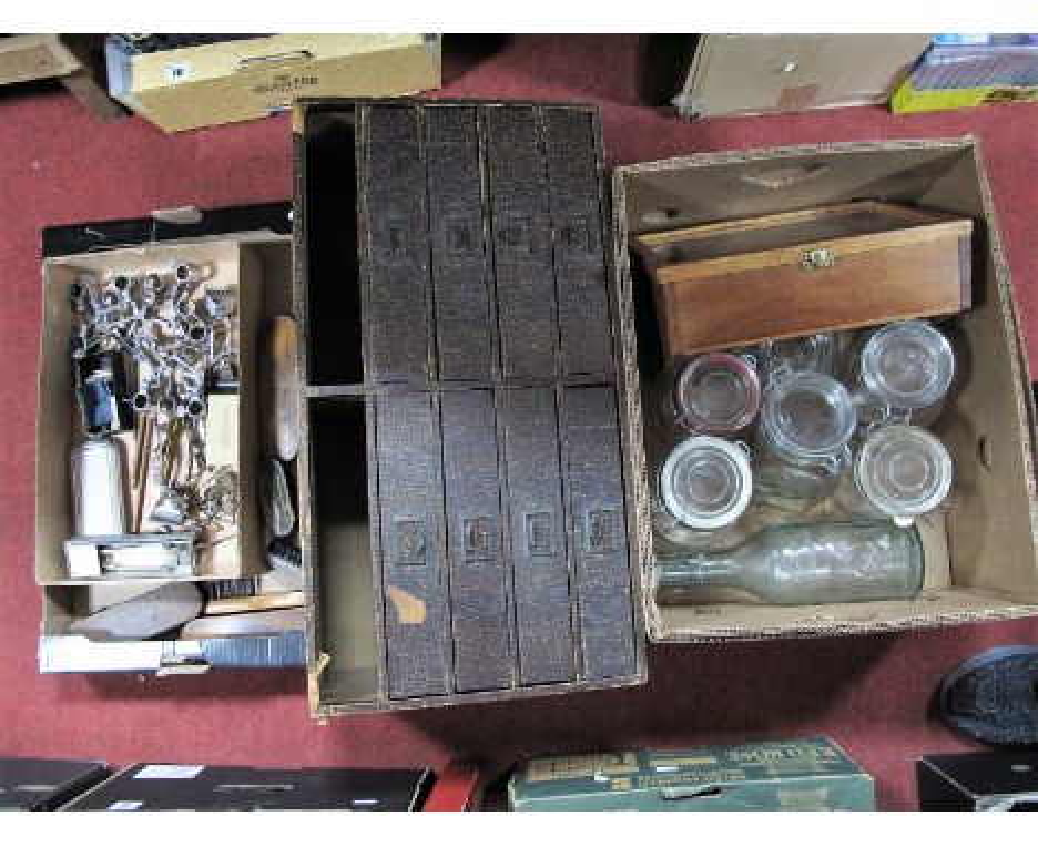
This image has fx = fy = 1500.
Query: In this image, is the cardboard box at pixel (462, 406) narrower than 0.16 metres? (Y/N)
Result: N
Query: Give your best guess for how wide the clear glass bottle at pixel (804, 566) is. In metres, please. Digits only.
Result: 0.09
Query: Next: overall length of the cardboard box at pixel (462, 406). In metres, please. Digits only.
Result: 0.63
